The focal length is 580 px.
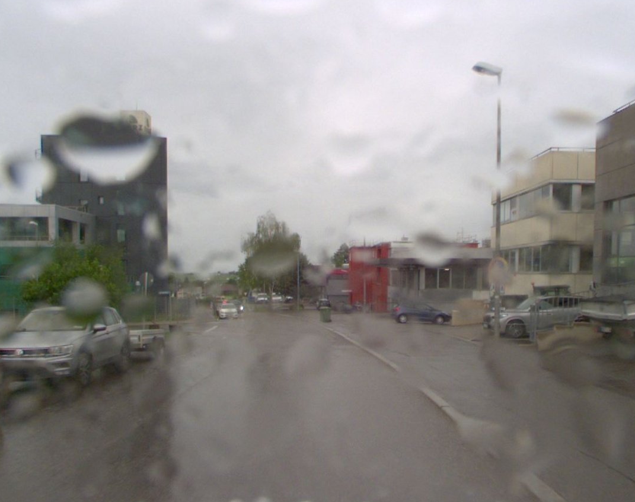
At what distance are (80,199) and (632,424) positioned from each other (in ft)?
234

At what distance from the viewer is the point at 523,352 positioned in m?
15.3

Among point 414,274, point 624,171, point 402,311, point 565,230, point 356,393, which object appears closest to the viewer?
point 356,393

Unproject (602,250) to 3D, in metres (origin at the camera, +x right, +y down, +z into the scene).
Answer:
(12.55, 0.04, 25.06)

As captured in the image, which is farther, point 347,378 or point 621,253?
point 621,253

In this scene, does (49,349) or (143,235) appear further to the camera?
(143,235)

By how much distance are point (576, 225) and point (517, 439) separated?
27741 mm

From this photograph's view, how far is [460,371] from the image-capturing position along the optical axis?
478 inches

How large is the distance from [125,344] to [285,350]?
20.8 ft

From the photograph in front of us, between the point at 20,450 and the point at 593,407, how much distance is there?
379 inches

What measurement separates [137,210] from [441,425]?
66859 millimetres

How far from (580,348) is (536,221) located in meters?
19.4

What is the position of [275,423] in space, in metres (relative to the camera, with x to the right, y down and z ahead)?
(-0.53, 2.21, 7.26)

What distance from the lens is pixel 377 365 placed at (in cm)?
1352

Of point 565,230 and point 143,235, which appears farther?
point 143,235

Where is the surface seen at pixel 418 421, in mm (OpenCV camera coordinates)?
(1314, 2185, 7219)

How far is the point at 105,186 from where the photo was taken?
229 feet

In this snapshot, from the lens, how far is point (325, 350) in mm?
18476

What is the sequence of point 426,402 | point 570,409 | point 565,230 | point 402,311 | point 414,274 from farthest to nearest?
point 414,274 → point 402,311 → point 565,230 → point 426,402 → point 570,409

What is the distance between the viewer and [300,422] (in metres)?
7.30

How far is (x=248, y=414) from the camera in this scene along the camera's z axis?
802 cm

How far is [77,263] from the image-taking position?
19.9 m

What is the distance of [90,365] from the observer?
1168cm
